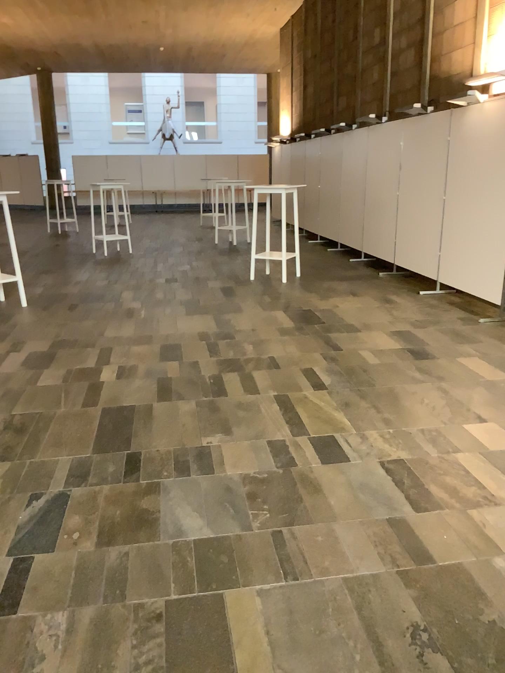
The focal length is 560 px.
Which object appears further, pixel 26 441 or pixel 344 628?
pixel 26 441

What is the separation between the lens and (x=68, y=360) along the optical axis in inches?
167

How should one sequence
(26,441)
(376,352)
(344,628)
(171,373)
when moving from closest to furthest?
(344,628) → (26,441) → (171,373) → (376,352)

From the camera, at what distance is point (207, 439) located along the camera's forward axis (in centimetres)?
299

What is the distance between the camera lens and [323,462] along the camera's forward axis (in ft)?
8.94

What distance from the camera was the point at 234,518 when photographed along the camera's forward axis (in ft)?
7.60

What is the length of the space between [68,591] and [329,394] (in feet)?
6.71

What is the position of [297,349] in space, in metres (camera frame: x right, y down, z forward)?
(0.36, 0.16, 4.40)

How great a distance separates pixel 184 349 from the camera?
441cm

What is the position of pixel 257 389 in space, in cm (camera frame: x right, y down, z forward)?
(4, 39, 363)

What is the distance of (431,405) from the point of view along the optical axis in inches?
133

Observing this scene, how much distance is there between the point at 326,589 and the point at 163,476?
1014 millimetres

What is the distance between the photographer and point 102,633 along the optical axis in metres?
1.73

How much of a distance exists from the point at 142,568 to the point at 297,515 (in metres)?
0.66

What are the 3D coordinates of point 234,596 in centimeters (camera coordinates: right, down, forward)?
(-6, 89, 187)

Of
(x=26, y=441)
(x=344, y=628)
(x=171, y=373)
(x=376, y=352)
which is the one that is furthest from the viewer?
(x=376, y=352)

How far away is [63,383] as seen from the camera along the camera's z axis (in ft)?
12.4

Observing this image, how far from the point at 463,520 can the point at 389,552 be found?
382 mm

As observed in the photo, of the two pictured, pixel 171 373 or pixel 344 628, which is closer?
pixel 344 628

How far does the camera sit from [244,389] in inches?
143

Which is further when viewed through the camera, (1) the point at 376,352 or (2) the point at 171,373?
(1) the point at 376,352

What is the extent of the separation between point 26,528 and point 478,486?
1930mm

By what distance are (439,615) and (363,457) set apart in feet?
3.36
